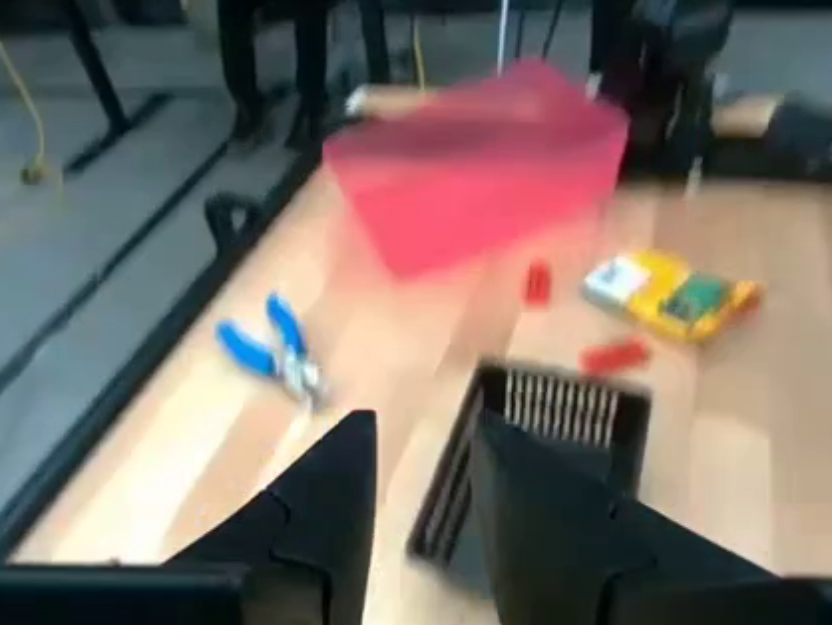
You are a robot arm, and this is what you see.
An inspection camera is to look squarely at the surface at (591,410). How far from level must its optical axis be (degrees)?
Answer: 12
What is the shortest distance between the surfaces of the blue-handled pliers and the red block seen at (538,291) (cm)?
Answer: 20
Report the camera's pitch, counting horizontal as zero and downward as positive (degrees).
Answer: 42
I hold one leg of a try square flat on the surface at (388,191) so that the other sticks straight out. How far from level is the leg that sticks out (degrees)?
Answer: 89
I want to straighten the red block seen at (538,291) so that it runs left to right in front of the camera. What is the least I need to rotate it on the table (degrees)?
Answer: 83
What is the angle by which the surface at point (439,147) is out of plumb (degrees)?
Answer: 15
